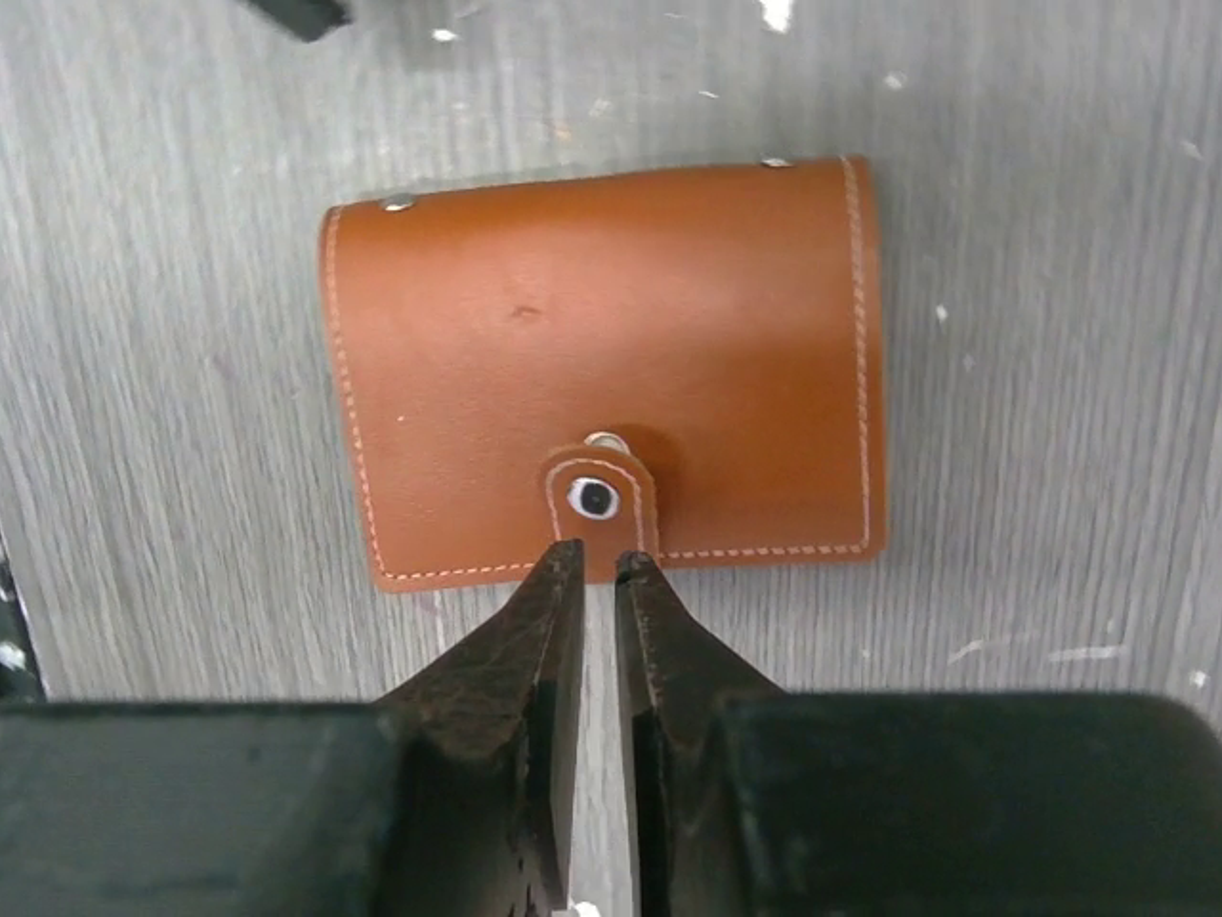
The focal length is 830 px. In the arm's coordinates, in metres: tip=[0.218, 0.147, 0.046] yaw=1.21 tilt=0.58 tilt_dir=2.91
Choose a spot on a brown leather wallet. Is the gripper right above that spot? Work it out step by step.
Brown leather wallet: pixel (608, 333)
Going straight down, the gripper lands at: (612, 497)
Error right in the image ≈ 0.001 m
Error up in the image ≈ 0.040 m
Image right, in the arm's axes = (cos(yaw), sin(yaw)) = (cos(1.21), sin(1.21)) = (0.353, 0.936)
Image up, in the arm's axes = (-sin(yaw), cos(yaw)) = (-0.936, 0.353)
Move = error right × image right + error up × image up = 0.001 × (0.353, 0.936) + 0.040 × (-0.936, 0.353) = (-0.037, 0.015) m
Goal = tip + move = (0.218, 0.147) + (-0.037, 0.015) = (0.181, 0.162) m
Distance to move = √((-0.037)² + 0.015²) = 0.040 m
Lined up (within 0.02 m)? 0.040 ≥ 0.02, so no
